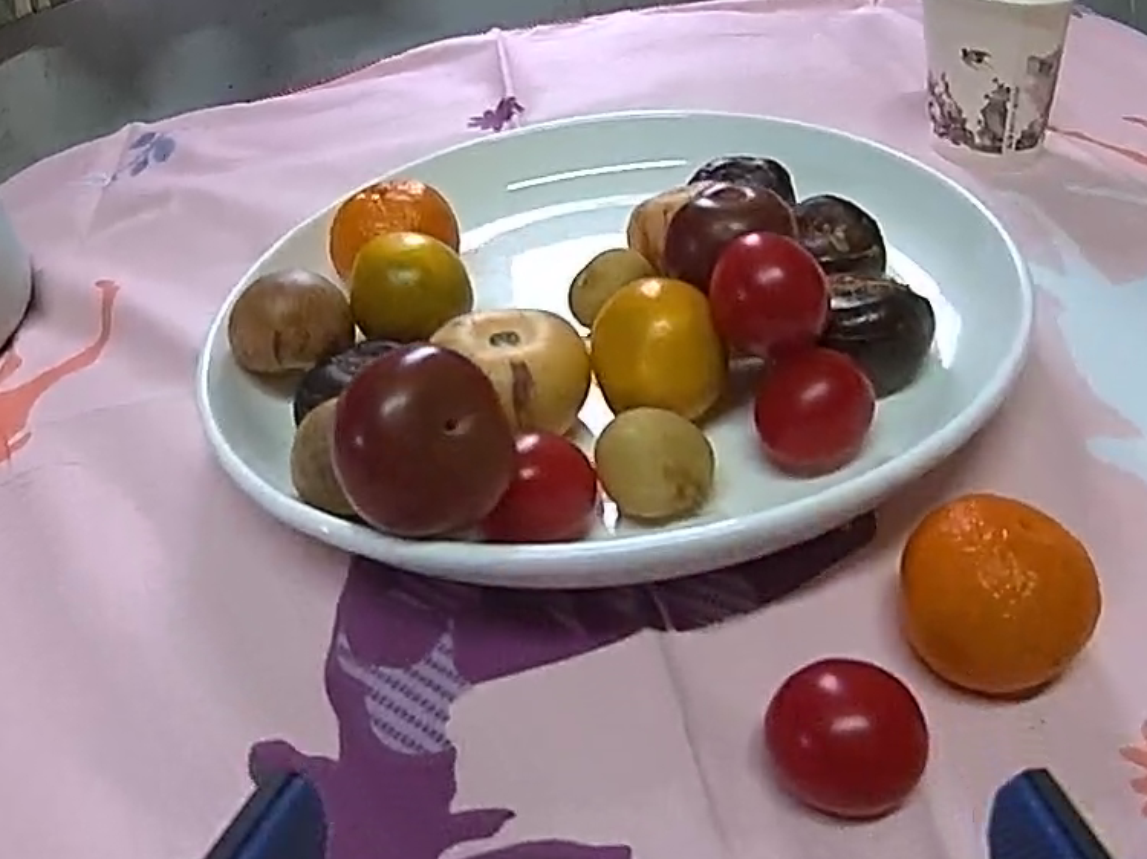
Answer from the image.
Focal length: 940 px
**For my lab report, what is the width of the cherry tomato seen at (843, 737)?
a: 0.016 m b: 0.032 m**
b

**What is the distance between the cherry tomato seen at (843, 737) and the pink tablecloth seen at (45, 745), measured point to point?
a: 0.193 m b: 0.399 m**
a

**Which object has the greater depth, the pink tablecloth seen at (45, 745) or the cherry tomato seen at (843, 737)?
a: the pink tablecloth b: the cherry tomato**
a

